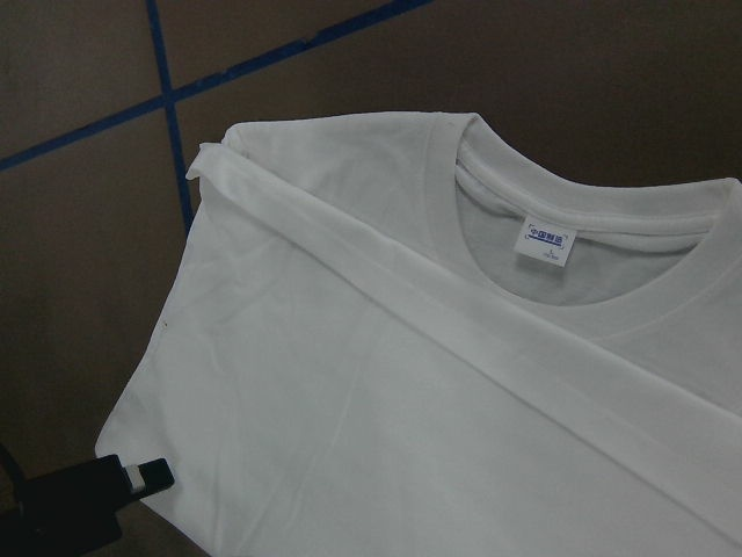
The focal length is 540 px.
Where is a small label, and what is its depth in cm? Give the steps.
Position in the image: (547, 243)
Endpoints: (519, 232), (570, 249)
Size in the image = sqrt((570 - 519)^2 + (249 - 232)^2) = 54 px
Physical size ≈ 3.0 cm
Depth = focal length * physical size / size in the image = 540 * 3.0 / 54 = 30.0 cm
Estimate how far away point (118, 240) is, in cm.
44.1
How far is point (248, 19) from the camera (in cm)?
39.2
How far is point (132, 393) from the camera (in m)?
0.434
